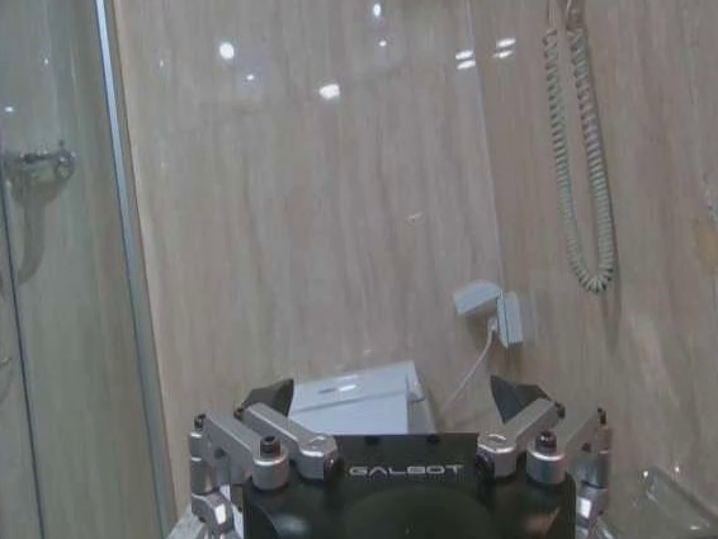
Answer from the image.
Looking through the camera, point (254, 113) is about 1046 millimeters away.
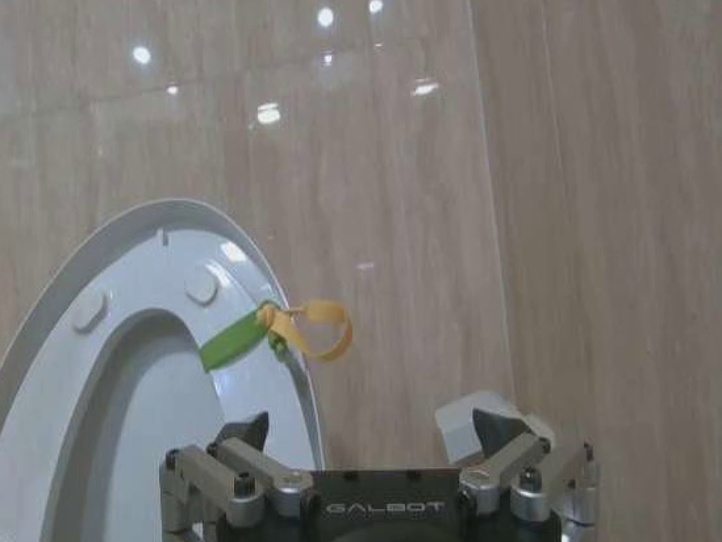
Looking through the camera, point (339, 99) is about 747 millimeters away.
